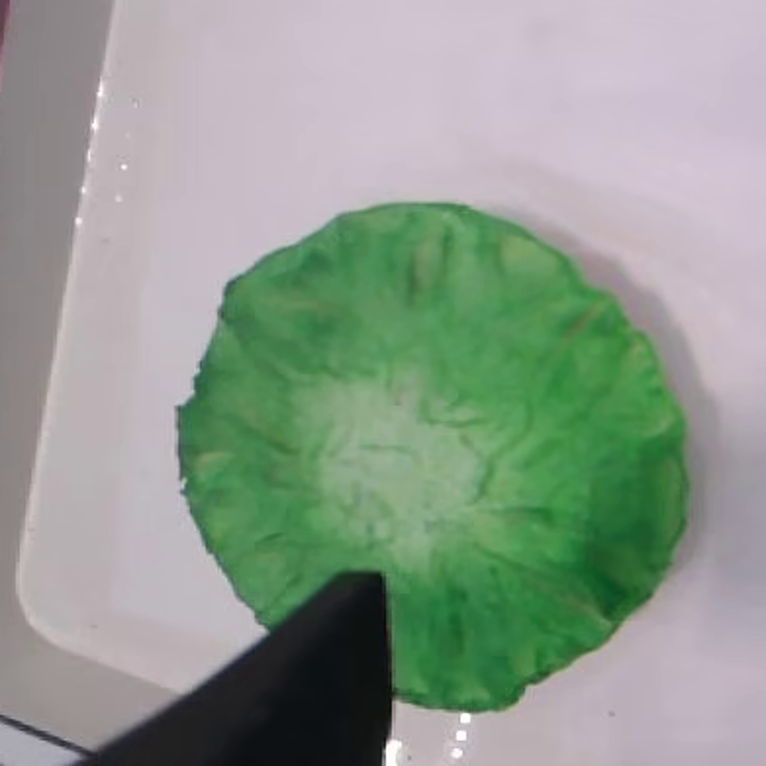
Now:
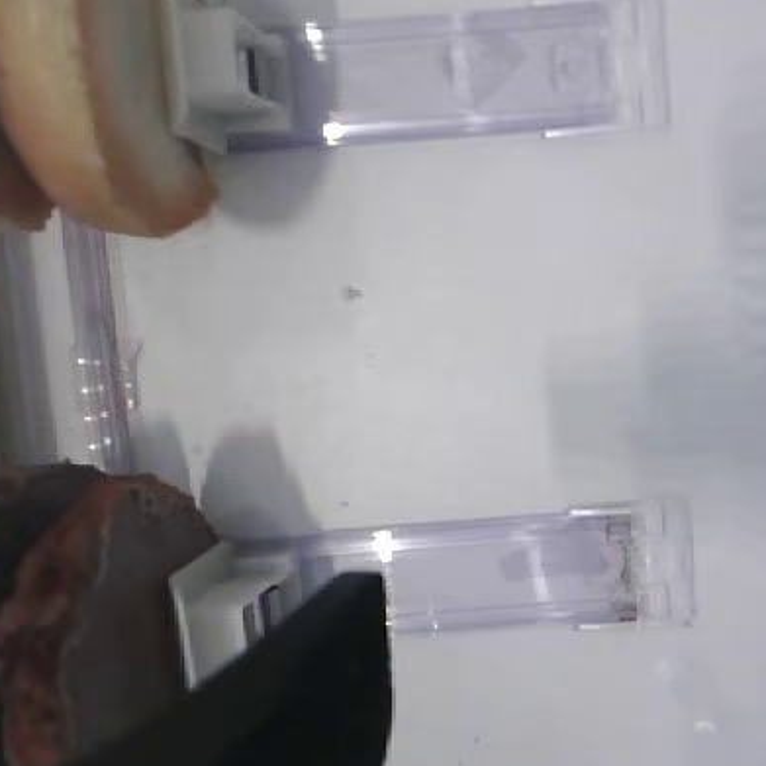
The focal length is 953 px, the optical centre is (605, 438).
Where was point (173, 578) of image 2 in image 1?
out of view
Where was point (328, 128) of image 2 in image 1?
out of view
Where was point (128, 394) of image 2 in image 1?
out of view
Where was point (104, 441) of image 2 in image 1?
out of view
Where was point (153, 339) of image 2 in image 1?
out of view
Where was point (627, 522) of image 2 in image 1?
out of view
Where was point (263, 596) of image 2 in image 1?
out of view
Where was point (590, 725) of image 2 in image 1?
out of view
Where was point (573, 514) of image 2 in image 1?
out of view
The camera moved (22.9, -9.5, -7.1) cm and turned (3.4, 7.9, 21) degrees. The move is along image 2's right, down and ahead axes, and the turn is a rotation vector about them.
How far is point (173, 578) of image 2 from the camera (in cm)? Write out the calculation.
Match in image 1: out of view, so can't triangulate
Depth: about 25.0 cm
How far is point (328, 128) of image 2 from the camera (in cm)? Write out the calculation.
Match in image 1: out of view, so can't triangulate
Depth: about 27.7 cm
